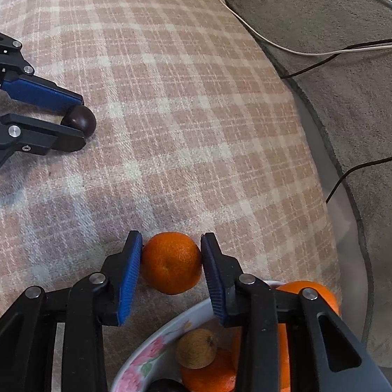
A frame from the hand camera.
Which is closest to the camera between the mandarin near (171, 263) and the spot at pixel (118, 222)?
Of the mandarin near (171, 263) and the spot at pixel (118, 222), the camera is closer to the mandarin near (171, 263).
Could you check which is nearer to the camera, the spot at pixel (106, 107) or the spot at pixel (46, 199)?
The spot at pixel (106, 107) and the spot at pixel (46, 199) differ in depth, and the closer of them is the spot at pixel (46, 199).
What's the camera depth reading for the spot at pixel (345, 226) (centimeters)?
Along the camera's viewing axis, the spot at pixel (345, 226) is 23.3 cm out.
please estimate depth for the spot at pixel (173, 40)
Give it in centimeters.
The scene depth at the spot at pixel (173, 40) is 17.1 cm.
